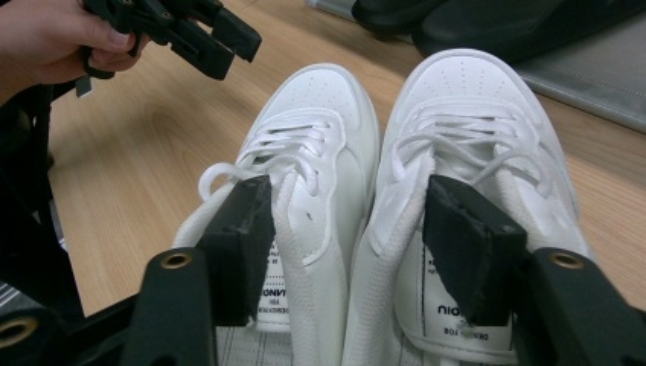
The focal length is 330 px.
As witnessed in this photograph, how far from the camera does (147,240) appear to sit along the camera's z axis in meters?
0.265

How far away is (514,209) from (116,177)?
341 millimetres

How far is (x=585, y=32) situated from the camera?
0.840 ft

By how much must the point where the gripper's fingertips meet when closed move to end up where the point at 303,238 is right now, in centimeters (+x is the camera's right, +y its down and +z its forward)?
(-1.6, 1.5, 1.6)

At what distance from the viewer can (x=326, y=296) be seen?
0.129 meters

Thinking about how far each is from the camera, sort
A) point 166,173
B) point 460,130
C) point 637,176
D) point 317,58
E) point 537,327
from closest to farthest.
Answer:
point 537,327 < point 460,130 < point 637,176 < point 166,173 < point 317,58

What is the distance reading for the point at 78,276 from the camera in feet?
0.858

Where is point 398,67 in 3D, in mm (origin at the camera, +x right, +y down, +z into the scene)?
(72, -108, 311)

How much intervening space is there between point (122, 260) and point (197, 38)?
178 mm

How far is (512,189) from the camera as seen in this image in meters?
0.100

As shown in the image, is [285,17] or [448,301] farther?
[285,17]

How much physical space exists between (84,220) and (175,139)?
0.108 m

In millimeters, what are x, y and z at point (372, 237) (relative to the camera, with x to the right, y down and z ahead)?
(18, 20, 121)

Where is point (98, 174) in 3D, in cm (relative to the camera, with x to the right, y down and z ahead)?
(-22.4, -0.8, 32.9)

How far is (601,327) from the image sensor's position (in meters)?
0.052

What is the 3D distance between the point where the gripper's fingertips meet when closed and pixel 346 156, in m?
0.069

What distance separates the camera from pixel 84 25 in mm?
230

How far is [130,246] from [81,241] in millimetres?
54

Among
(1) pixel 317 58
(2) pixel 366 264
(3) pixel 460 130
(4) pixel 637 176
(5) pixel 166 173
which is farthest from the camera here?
(1) pixel 317 58

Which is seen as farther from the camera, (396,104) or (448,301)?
(396,104)

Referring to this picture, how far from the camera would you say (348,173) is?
0.173m

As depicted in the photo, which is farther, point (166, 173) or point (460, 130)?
point (166, 173)

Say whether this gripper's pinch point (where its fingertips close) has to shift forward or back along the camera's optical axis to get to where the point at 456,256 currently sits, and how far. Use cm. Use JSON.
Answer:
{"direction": "back", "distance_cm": 3.1}

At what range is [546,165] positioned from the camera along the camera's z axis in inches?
4.18

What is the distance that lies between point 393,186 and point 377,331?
2.15 inches

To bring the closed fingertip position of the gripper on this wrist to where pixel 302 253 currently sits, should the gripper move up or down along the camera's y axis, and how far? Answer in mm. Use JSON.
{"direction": "down", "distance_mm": 20}
